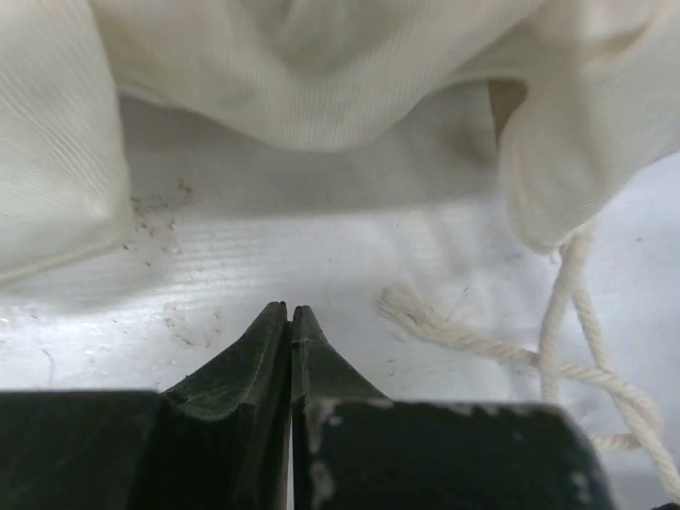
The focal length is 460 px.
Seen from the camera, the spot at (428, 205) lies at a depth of 8.6 in.
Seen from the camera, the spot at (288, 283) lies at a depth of 7.8 in.
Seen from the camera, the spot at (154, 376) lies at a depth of 7.0 in.
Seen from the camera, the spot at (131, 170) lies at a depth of 7.2 in.
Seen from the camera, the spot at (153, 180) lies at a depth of 7.3 in.
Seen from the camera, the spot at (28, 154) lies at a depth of 3.2 in.
